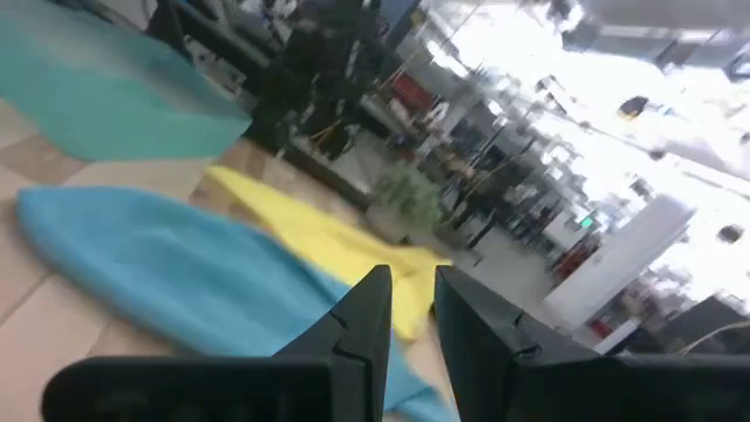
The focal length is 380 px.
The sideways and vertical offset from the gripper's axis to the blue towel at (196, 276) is 16 centimetres left and 10 centimetres down.
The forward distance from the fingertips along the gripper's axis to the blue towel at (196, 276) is 18 centimetres.
